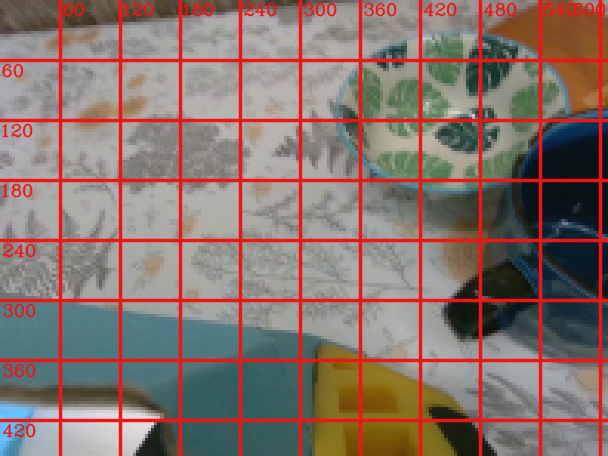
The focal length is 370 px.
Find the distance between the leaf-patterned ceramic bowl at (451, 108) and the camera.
approx. 0.254 m
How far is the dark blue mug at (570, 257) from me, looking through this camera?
approx. 0.193 m
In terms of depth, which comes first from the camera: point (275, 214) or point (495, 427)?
point (495, 427)
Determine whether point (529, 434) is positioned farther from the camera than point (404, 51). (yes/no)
no
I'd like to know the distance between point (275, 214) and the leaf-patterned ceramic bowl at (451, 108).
approx. 0.141 m
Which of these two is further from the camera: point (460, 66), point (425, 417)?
point (460, 66)
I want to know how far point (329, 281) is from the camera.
approx. 0.227 m
